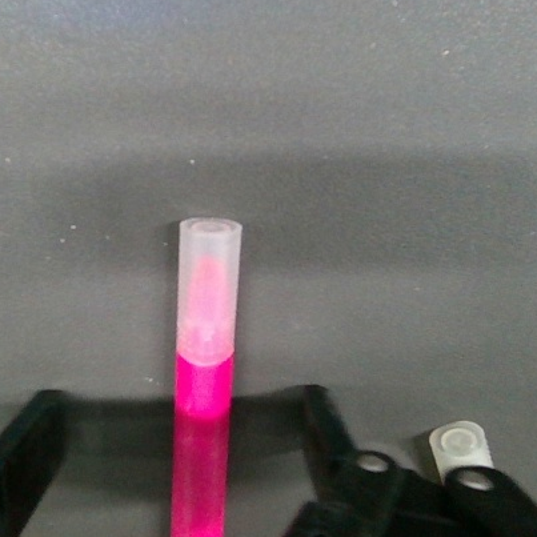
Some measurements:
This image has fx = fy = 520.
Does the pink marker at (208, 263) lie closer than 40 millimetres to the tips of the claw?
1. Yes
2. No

2

